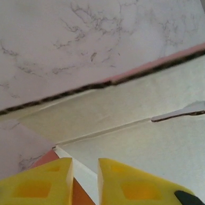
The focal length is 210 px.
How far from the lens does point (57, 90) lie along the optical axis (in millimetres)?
211

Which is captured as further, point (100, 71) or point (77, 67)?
point (100, 71)

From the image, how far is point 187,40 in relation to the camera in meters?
0.446

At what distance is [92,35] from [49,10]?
0.199 ft

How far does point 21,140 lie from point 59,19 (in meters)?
0.136

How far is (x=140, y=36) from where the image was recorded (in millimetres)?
327

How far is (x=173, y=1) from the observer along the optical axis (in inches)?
16.72

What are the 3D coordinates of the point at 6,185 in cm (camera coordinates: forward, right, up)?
(6.4, -3.1, -2.7)

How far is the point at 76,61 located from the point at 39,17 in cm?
6.0

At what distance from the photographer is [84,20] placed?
0.251 meters

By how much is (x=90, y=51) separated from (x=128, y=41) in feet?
0.260

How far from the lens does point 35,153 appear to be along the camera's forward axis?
0.610ft

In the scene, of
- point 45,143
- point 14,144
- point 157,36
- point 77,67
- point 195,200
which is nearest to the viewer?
point 195,200

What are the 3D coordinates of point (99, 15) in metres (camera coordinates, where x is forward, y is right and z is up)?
(0.270, -0.004, 0.112)

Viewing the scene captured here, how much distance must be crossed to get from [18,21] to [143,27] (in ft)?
0.683

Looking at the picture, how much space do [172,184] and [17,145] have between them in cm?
14.3

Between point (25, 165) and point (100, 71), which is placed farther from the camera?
point (100, 71)

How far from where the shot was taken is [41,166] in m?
0.078

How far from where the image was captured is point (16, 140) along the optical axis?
0.573 feet

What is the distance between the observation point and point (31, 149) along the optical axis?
184mm

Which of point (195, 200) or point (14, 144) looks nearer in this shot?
point (195, 200)

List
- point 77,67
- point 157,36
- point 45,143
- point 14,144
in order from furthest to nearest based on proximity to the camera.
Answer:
point 157,36 > point 77,67 > point 45,143 > point 14,144

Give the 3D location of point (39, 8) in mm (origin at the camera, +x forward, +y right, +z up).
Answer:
(208, -65, 96)
